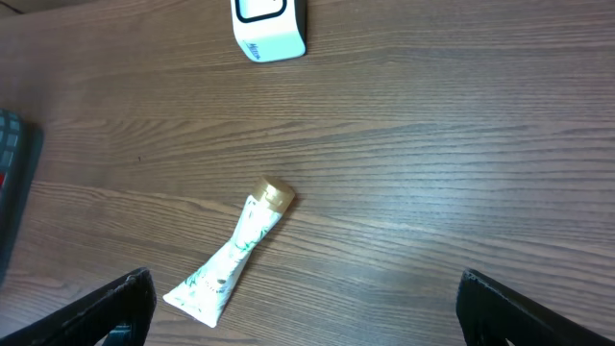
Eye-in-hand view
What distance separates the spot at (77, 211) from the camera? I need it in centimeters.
~53.7 cm
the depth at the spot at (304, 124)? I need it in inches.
~16.6 in
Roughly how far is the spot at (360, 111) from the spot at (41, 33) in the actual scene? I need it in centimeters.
~74.6 cm
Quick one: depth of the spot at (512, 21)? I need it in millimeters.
~357 mm
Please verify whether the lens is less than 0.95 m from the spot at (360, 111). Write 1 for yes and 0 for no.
1
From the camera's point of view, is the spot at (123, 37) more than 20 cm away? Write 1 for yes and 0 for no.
1
